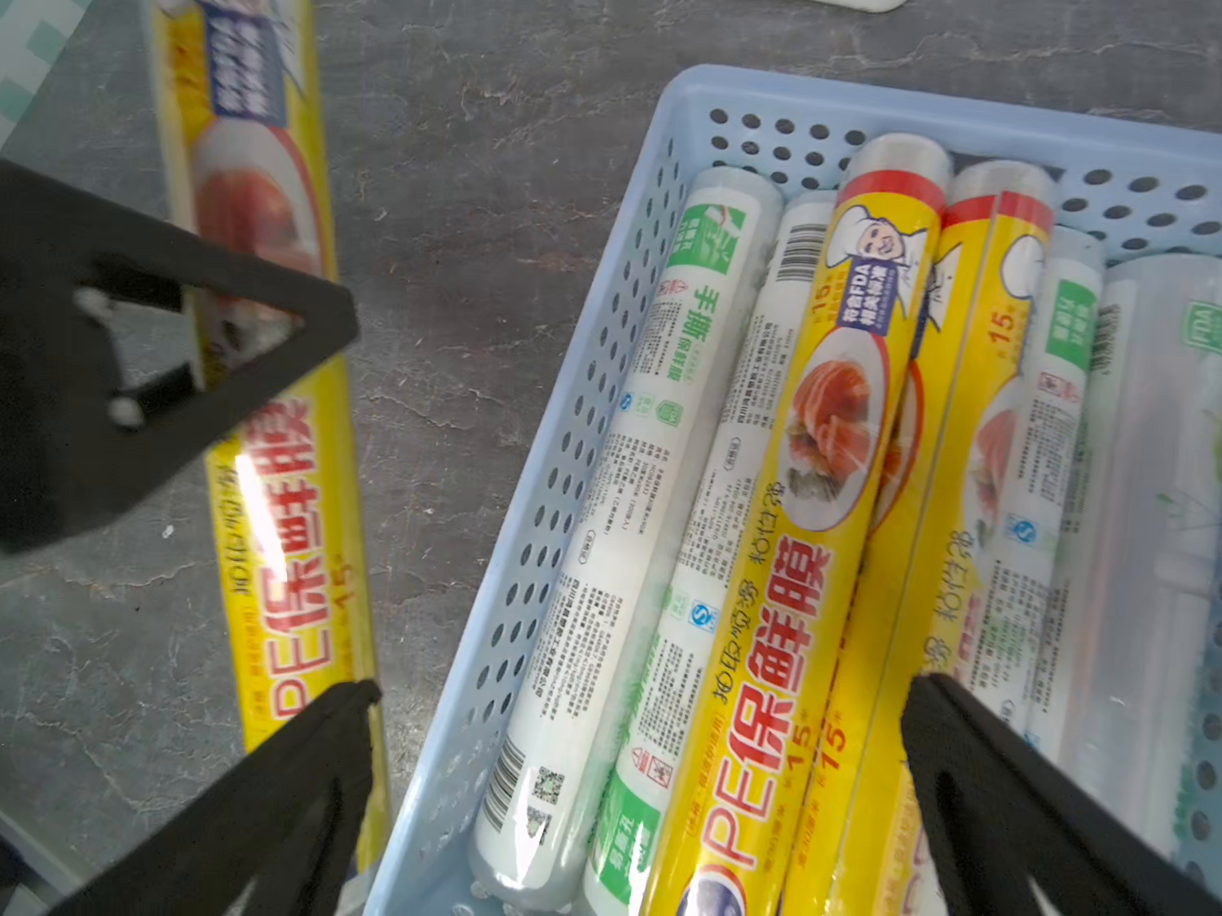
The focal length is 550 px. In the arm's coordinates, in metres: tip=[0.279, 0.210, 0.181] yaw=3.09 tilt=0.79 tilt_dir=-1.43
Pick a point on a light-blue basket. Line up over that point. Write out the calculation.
Light-blue basket: pixel (1153, 180)
Where the gripper would land: (697, 658)
Gap right in the picture: about 0.177 m
Gap up in the picture: about 0.161 m
Picture right, in the arm's axes = (cos(yaw), sin(yaw)) = (cos(3.09), sin(3.09)) = (-0.999, 0.052)
Picture up, in the arm's axes = (-sin(yaw), cos(yaw)) = (-0.052, -0.999)
Move = gap right * picture right + gap up * picture up = 0.177 * (-0.999, 0.052) + 0.161 * (-0.052, -0.999) = (-0.185, -0.152) m
Goal = tip + move = (0.279, 0.210) + (-0.185, -0.152) = (0.094, 0.058) m
Distance to move = sqrt((-0.185)^2 + (-0.152)^2) = 0.239 m
Lined up already (within 0.02 m)? 0.239 >= 0.02, so no
